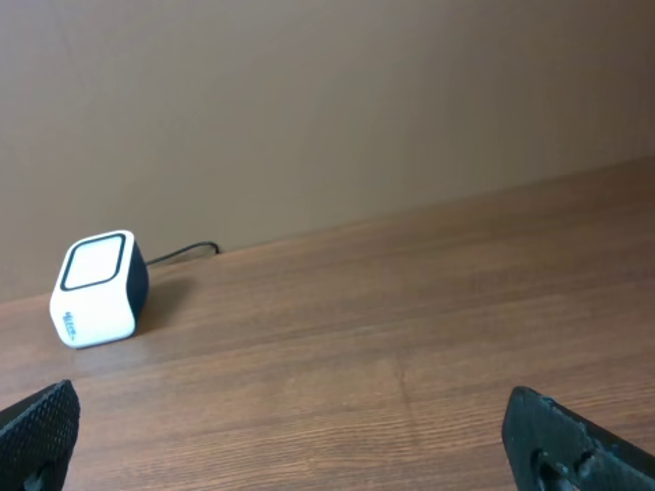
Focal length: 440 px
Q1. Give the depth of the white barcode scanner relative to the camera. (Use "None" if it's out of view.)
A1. 46.0 cm

